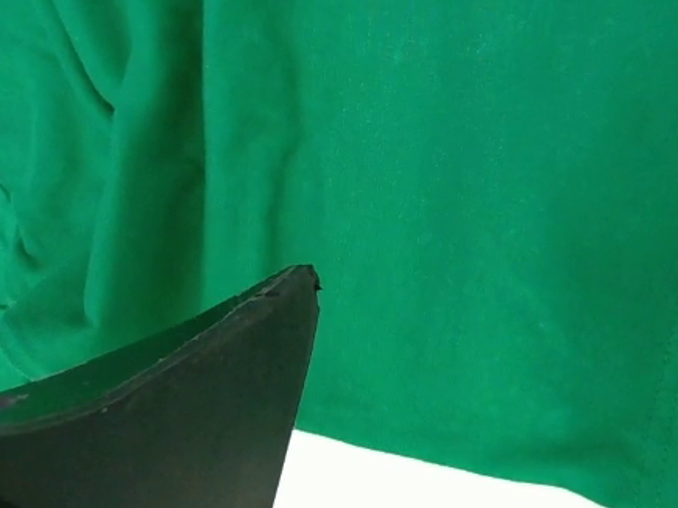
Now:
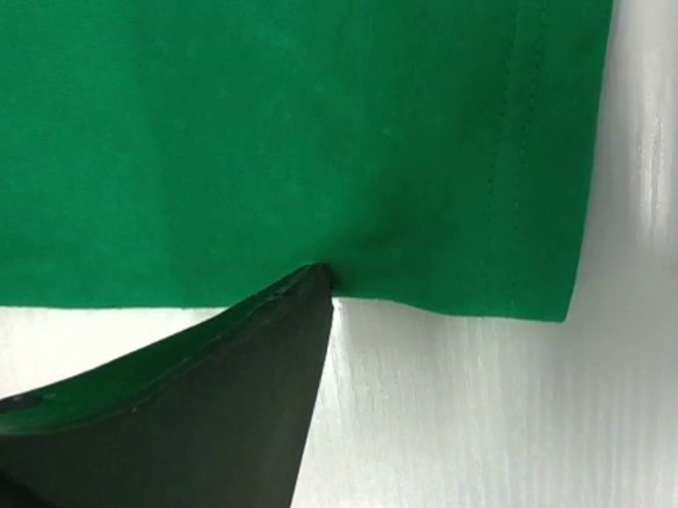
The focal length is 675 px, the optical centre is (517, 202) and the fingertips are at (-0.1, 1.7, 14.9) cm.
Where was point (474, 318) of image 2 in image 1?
out of view
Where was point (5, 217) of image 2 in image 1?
[335, 375]
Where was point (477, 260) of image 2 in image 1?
[634, 469]
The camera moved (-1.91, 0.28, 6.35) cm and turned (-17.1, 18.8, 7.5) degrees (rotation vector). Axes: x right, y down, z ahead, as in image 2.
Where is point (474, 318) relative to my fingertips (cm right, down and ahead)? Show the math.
Match in image 1: out of view, so can't triangulate
Estimated depth ≈ 15.7 cm
Right of the camera = (x - centre x) * depth / focal length = (474 - 517) * 15.7 / 675 = -1.0 cm
Down from the camera = (y - centre y) * depth / focal length = (318 - 202) * 15.7 / 675 = 2.7 cm
Offset = (right, down, depth) - fingertips = (-1.0, 2.7, 15.7) - (-0.1, 1.7, 14.9) = (-0.9, 1.0, 0.8) cm
Between the fingers? maybe
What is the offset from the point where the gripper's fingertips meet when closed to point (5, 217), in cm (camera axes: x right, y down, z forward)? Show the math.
Match in image 1: (335, 375)
Lens distortion: small
With the camera's turn undone = (335, 375) rotated by (17.1, -18.8, -7.5) degrees = (92, 219)
Shift in x = 92 - 5 = 87 px
Pixels from centre = 92 - 517 = -425 px
Depth = (focal length * move right - pixels from centre * move ahead) / shift = (675 * (-1.91) - (-425) * 6.35) / 87 = (-1289.25 - (-2698.75)) / 87 = 1409.5 / 87 = 16.2 cm
Right of the camera = (x - centre x) * depth / focal length = (5 - 517) * 16.2 / 675 = -12.3 cm
Down from the camera = (y - centre y) * depth / focal length = (217 - 202) * 16.2 / 675 = 0.4 cm
Offset = (right, down, depth) - fingertips = (-12.3, 0.4, 16.2) - (-0.1, 1.7, 14.9) = (-12.2, -1.3, 1.3) cm
Between the fingers? no
